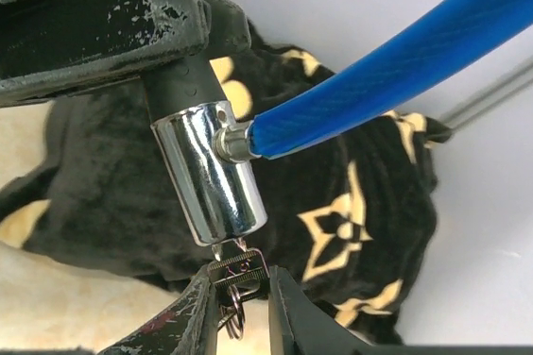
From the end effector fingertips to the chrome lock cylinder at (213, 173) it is 5 centimetres.
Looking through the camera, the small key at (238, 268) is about 13 centimetres away.
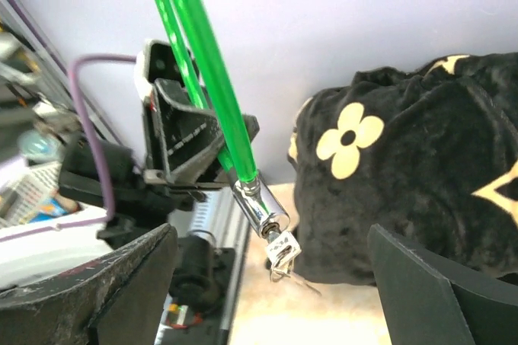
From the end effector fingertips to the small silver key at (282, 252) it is 4 centimetres.
